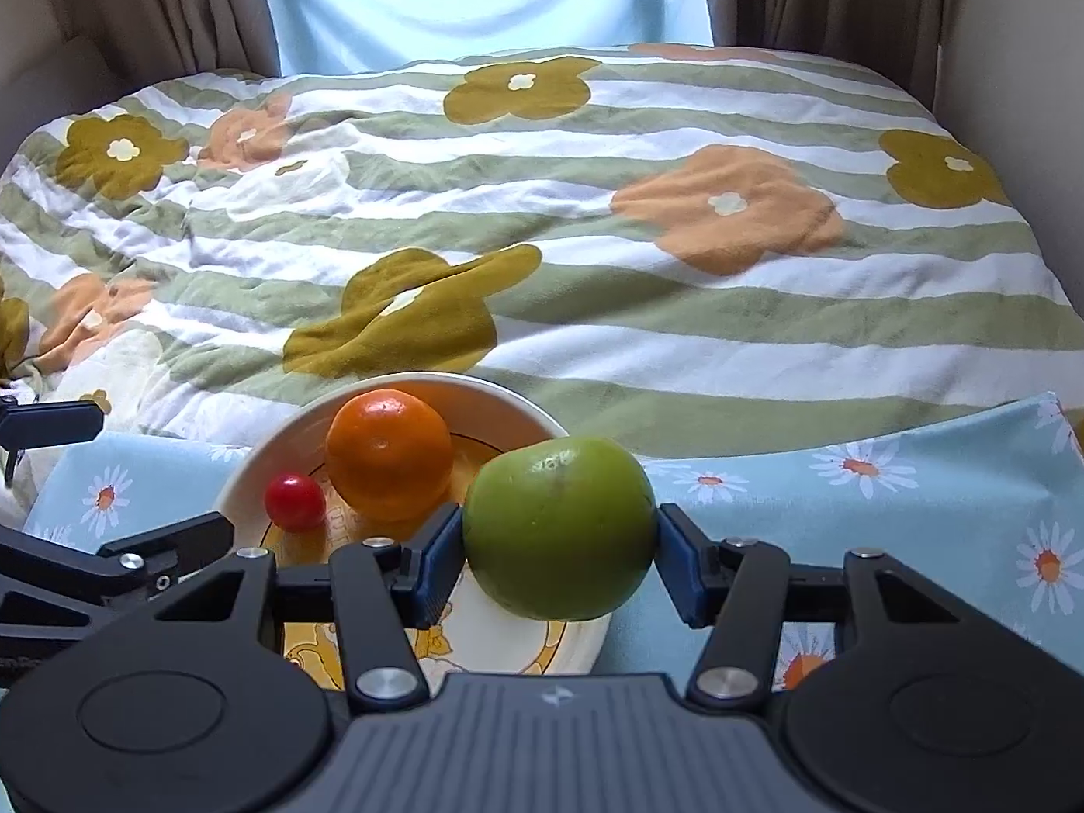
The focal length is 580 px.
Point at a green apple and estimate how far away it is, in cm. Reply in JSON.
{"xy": [559, 526], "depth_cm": 11.8}
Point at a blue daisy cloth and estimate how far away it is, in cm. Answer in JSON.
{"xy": [935, 490], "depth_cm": 25.2}
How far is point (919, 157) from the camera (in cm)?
71.6
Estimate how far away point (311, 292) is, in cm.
68.7
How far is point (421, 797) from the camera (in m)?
0.04
